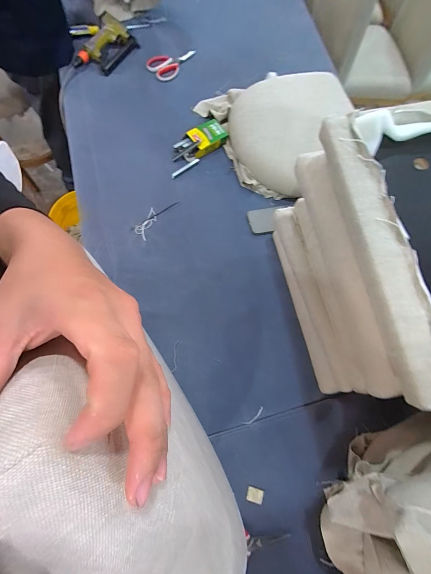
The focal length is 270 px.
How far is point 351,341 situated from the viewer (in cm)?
52.7

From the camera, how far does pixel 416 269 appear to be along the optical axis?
1.183ft

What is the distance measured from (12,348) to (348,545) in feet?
2.193

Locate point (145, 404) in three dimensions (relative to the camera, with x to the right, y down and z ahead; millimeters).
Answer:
(-35, 59, 135)

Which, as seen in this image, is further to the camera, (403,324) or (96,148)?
(96,148)

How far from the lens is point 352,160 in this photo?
0.414 m

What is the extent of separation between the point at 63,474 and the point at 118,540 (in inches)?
2.10

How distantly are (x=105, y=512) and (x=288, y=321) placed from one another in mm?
635

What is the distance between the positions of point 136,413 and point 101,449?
0.081 feet

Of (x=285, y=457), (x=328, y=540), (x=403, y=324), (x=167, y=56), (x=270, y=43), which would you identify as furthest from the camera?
(x=270, y=43)

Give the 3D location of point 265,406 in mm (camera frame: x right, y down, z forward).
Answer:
(123, 295, 663)

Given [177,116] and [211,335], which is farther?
[177,116]

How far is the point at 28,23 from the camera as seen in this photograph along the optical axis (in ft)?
2.488

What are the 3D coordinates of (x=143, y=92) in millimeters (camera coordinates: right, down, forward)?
(-241, -655, 903)

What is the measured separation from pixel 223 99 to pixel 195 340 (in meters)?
0.808

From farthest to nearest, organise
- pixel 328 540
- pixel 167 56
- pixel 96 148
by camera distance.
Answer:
pixel 167 56
pixel 96 148
pixel 328 540

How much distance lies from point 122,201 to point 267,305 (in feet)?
1.687

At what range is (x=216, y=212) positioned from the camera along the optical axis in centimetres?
78.6

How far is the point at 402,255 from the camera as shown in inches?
14.75

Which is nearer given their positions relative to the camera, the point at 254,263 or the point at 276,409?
the point at 276,409

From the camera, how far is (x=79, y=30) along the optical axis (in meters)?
0.924

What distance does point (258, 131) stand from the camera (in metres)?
0.825

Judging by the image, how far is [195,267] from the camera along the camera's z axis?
0.740m
